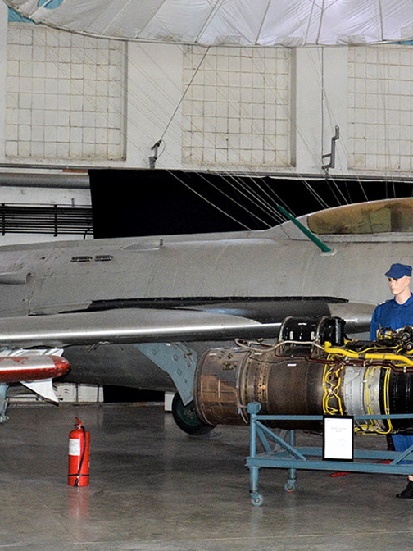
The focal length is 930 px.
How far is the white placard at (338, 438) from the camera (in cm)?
683.6
